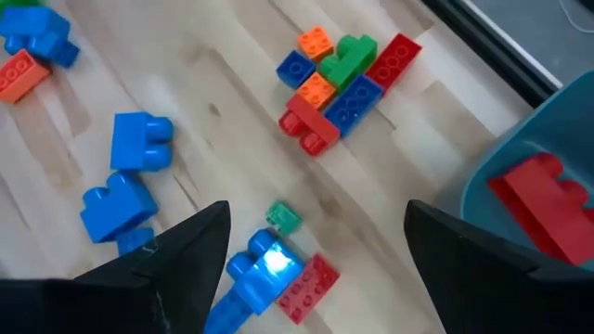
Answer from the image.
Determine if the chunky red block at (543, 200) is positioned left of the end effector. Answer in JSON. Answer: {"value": false}
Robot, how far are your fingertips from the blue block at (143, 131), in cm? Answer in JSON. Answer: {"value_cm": 29.0}
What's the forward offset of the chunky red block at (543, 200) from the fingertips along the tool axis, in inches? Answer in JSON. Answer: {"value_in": 5.8}
